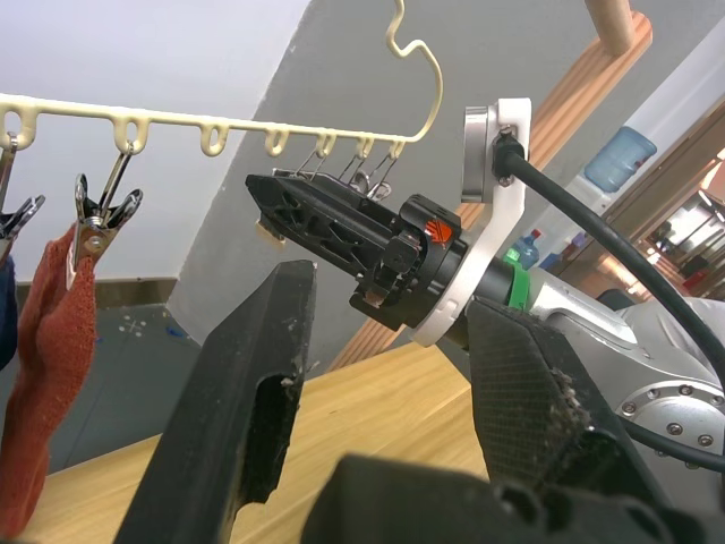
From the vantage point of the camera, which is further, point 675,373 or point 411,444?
point 411,444

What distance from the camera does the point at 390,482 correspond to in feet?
0.14

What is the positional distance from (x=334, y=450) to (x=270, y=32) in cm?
84.3

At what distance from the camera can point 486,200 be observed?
185 millimetres

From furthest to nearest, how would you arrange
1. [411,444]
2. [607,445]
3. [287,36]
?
[287,36] > [411,444] > [607,445]

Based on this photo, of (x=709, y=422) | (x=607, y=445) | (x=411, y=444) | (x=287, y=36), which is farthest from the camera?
(x=287, y=36)

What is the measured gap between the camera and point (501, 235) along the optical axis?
0.617 ft

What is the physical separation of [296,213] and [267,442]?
142mm

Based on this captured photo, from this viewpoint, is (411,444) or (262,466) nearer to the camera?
(262,466)

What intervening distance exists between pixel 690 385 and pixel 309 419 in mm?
315

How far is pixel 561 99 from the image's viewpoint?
0.57 metres

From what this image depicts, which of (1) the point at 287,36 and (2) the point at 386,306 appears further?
(1) the point at 287,36

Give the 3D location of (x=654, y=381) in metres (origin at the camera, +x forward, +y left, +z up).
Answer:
(0.192, -0.128, -0.048)

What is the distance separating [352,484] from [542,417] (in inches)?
1.51

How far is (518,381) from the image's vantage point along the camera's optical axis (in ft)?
0.25

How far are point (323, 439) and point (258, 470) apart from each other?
363mm

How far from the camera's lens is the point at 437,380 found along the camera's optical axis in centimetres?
53.6

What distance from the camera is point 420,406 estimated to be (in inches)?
19.15

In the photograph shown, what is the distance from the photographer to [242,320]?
0.238 feet

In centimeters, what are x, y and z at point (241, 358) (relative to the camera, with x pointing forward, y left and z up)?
(6.5, 1.8, -1.3)

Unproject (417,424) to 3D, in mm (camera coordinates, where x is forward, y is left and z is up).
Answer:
(464, -58, -160)

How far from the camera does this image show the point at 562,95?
0.57m
